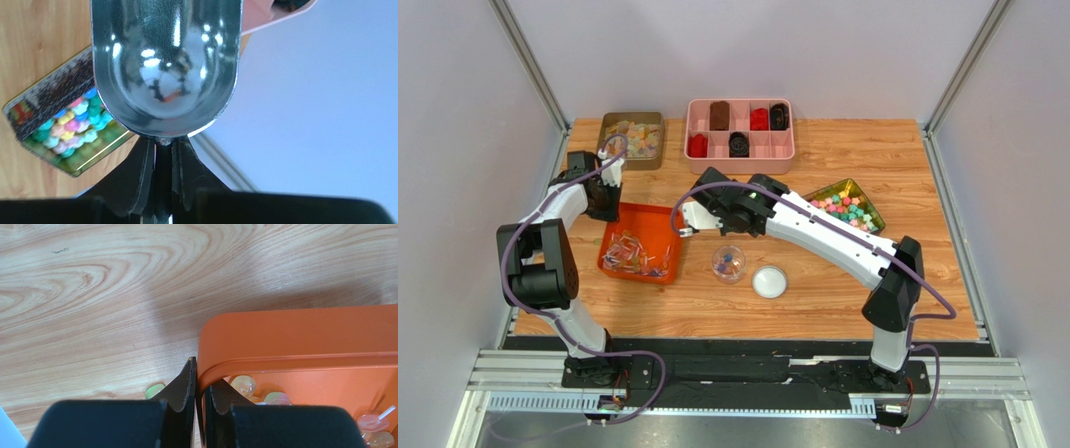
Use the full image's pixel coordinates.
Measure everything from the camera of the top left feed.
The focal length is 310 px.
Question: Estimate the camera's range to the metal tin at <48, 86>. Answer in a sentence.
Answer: The range from the camera to the metal tin at <48, 86> is 13.7 inches.

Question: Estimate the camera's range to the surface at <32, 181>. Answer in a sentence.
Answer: The range from the camera to the surface at <32, 181> is 19.5 inches.

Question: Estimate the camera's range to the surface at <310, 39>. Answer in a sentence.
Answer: The range from the camera to the surface at <310, 39> is 23.1 inches.

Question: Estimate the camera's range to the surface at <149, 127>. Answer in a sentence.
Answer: The range from the camera to the surface at <149, 127> is 4.4 inches.

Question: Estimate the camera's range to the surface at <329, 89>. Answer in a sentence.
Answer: The range from the camera to the surface at <329, 89> is 23.5 inches.

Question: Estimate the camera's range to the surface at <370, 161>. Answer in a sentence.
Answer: The range from the camera to the surface at <370, 161> is 23.4 inches.

